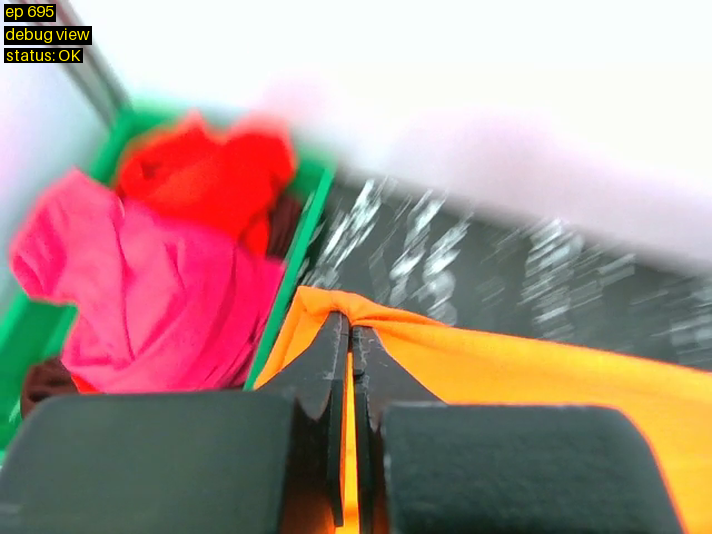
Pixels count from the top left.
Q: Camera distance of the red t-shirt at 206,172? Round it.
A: 18 in.
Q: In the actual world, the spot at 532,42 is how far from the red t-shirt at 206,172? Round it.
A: 13 in.
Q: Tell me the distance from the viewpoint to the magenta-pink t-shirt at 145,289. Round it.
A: 15 in.
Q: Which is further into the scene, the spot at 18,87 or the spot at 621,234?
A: The spot at 621,234.
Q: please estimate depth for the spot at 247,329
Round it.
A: 17 in.
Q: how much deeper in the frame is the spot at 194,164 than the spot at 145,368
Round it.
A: 3 in.
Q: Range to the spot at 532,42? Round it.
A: 12 in.
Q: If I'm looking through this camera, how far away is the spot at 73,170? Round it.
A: 18 in.
